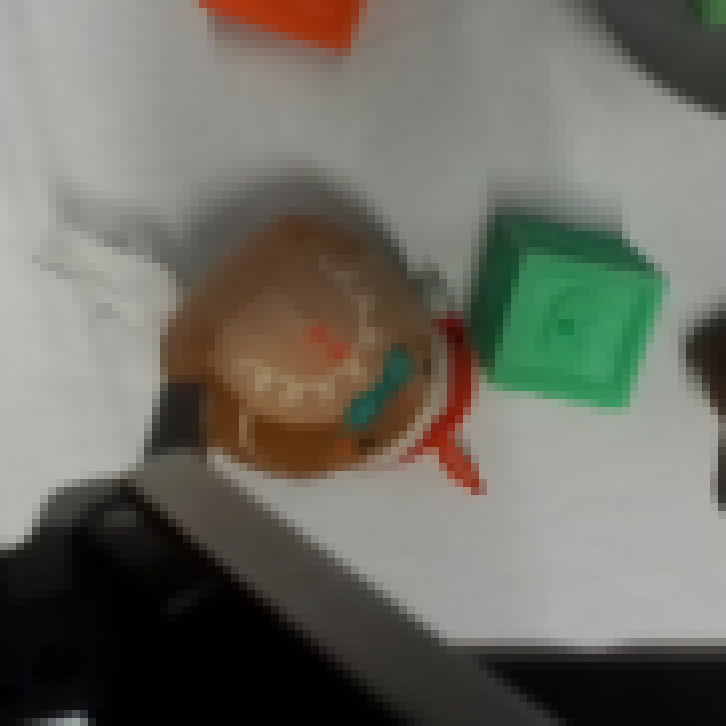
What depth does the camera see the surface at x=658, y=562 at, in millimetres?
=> 491 mm
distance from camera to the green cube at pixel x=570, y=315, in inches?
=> 15.0 in
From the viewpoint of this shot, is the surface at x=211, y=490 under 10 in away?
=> yes
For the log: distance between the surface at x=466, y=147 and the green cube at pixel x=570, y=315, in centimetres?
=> 8.3 cm
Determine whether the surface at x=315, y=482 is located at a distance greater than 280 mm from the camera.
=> yes
